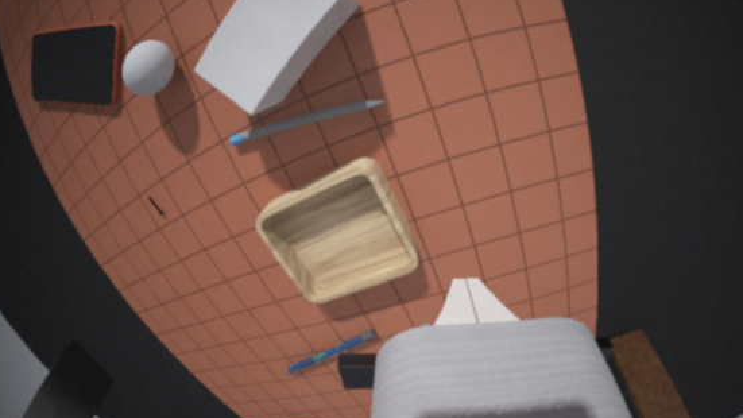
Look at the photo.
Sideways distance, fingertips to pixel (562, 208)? 0.104 m to the right.
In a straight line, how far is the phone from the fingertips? 0.354 m.
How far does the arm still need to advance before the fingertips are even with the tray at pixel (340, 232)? 0.130 m.
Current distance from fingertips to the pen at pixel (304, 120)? 0.164 m.
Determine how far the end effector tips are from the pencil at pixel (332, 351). 0.254 m.
